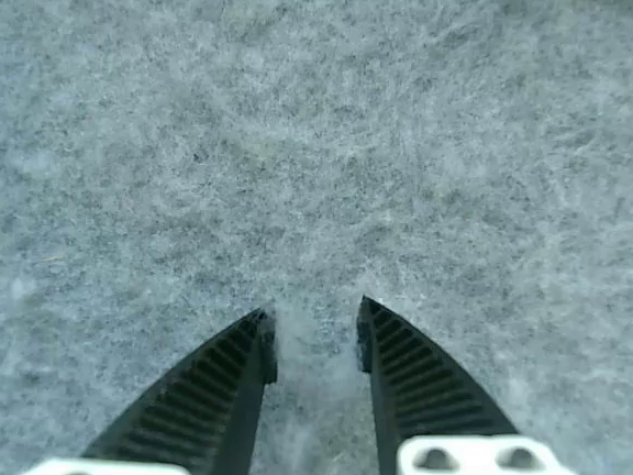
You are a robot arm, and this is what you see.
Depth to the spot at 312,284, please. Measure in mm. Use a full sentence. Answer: The distance from the camera to the spot at 312,284 is 129 millimetres.
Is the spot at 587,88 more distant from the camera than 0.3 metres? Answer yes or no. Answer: No.
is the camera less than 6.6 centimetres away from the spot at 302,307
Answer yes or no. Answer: No.
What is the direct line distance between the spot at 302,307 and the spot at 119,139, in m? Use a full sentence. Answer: The vector from the spot at 302,307 to the spot at 119,139 has a length of 0.068 metres.
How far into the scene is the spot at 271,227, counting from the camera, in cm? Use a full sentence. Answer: The z-distance from the camera to the spot at 271,227 is 13.1 centimetres.
